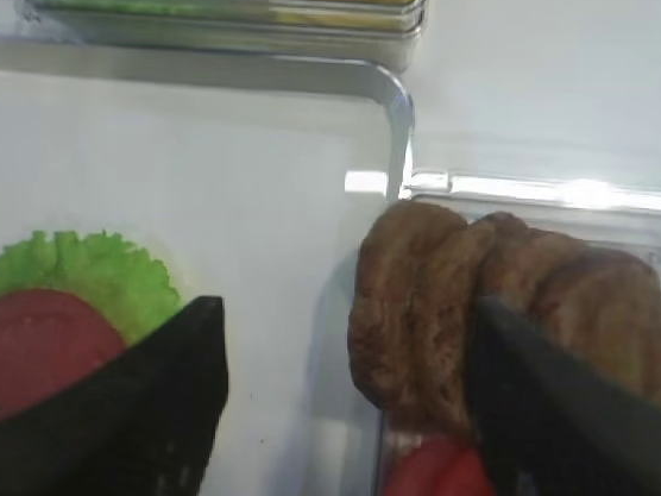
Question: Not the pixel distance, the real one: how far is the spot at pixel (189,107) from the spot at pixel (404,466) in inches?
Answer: 8.1 inches

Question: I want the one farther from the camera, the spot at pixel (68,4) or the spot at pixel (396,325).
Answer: The spot at pixel (68,4)

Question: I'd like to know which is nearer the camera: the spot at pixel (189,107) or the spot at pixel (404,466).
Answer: The spot at pixel (404,466)

